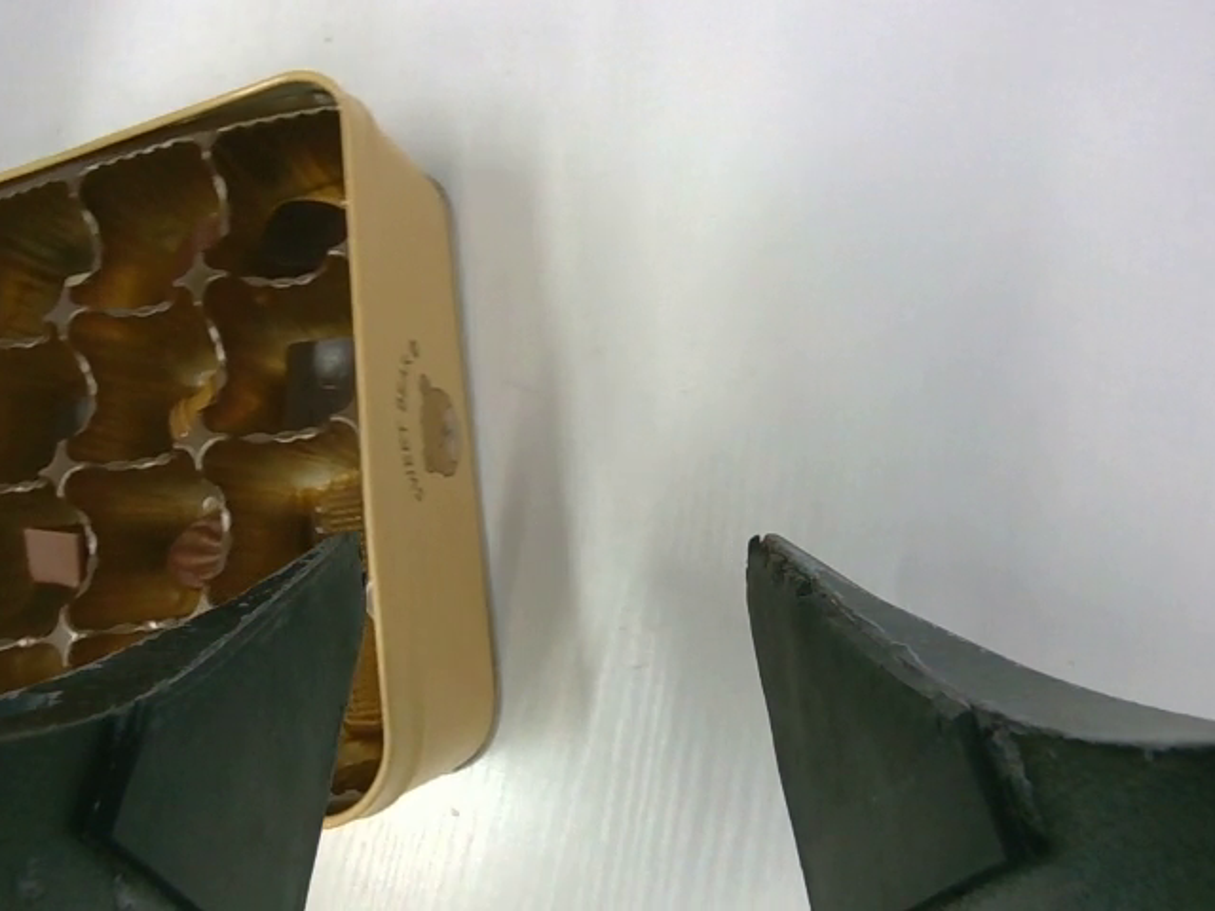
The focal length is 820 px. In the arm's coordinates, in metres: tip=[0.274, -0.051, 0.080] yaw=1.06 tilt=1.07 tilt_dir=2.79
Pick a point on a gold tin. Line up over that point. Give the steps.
Gold tin: at (120, 312)
Where the gripper would land: (641, 565)
Offset right in the picture ≈ -0.142 m
Offset up in the picture ≈ 0.073 m
Picture right, in the arm's axes = (cos(yaw), sin(yaw)) = (cos(1.06), sin(1.06)) = (0.489, 0.872)
Picture up, in the arm's axes = (-sin(yaw), cos(yaw)) = (-0.872, 0.489)
Move = offset right · picture right + offset up · picture up = -0.142 · (0.489, 0.872) + 0.073 · (-0.872, 0.489) = (-0.133, -0.088) m
Goal = tip + move = (0.274, -0.051) + (-0.133, -0.088) = (0.141, -0.139) m
Length of the move = √((-0.133)² + (-0.088)²) = 0.159 m
Lined up to begin with (within 0.02 m)? 0.159 ≥ 0.02, so no
